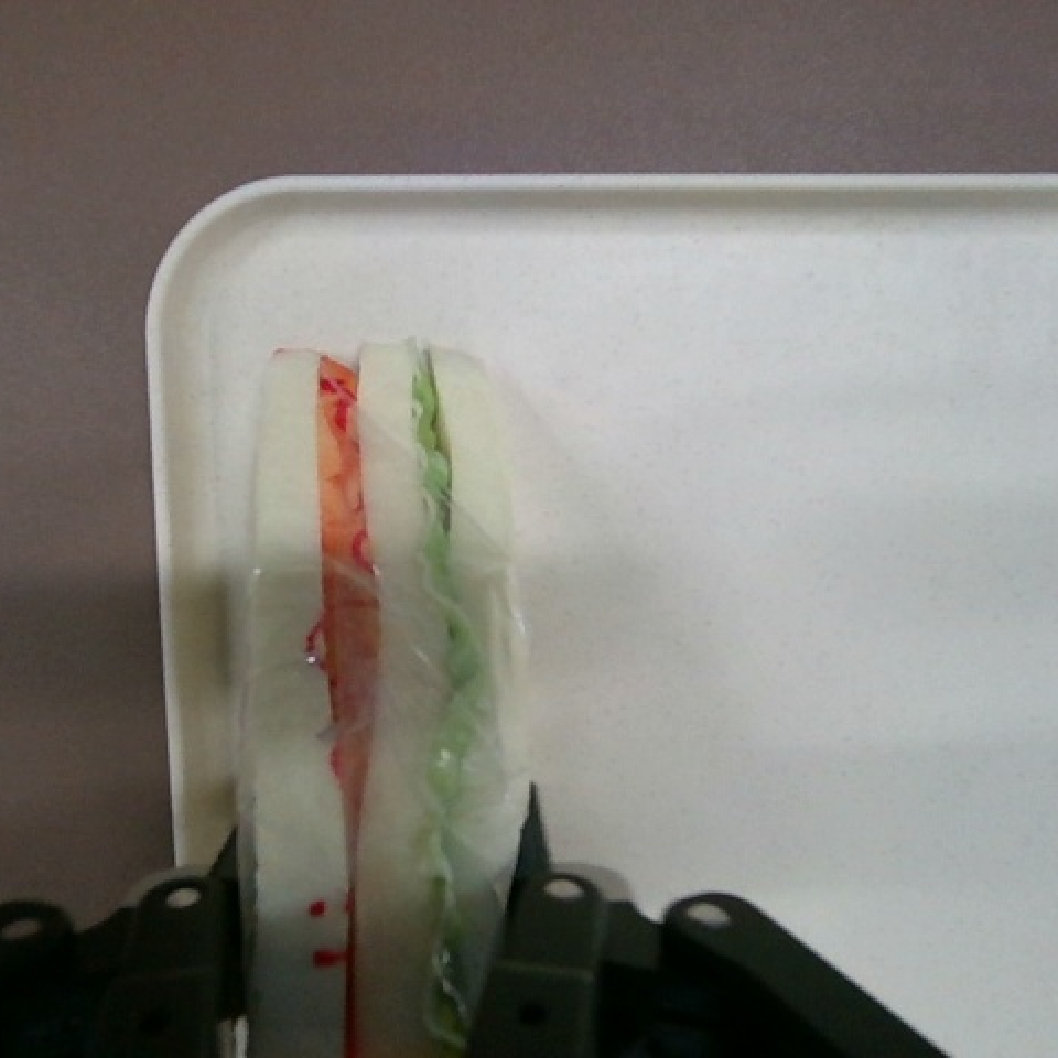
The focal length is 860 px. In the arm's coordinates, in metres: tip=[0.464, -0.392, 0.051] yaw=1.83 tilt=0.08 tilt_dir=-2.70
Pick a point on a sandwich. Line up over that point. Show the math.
Sandwich: at (382, 706)
Going straight down, the gripper lands at: (438, 813)
Offset right in the picture ≈ -0.006 m
Offset up in the picture ≈ 0.028 m
Picture right, in the arm's axes = (cos(yaw), sin(yaw)) = (cos(1.83), sin(1.83)) = (-0.256, 0.967)
Picture up, in the arm's axes = (-sin(yaw), cos(yaw)) = (-0.967, -0.256)
Move = offset right × picture right + offset up × picture up = -0.006 × (-0.256, 0.967) + 0.028 × (-0.967, -0.256) = (-0.026, -0.013) m
Target = tip + move = (0.464, -0.392) + (-0.026, -0.013) = (0.438, -0.405) m
Length of the move = √((-0.026)² + (-0.013)²) = 0.029 m
Lined up already (within 0.02 m)? 0.029 ≥ 0.02, so no
